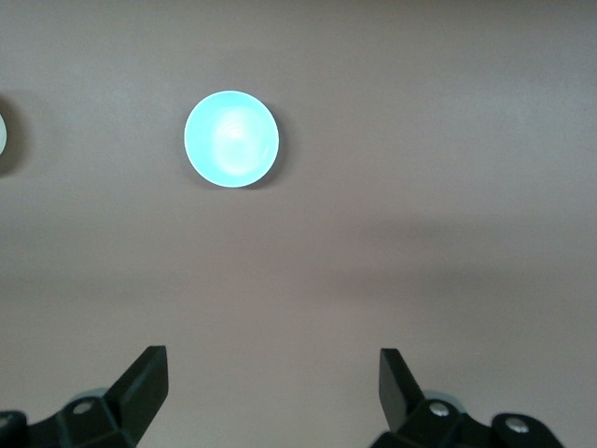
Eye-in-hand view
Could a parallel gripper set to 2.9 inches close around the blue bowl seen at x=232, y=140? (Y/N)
N.
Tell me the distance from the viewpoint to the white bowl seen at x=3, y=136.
Around 19.2 inches.
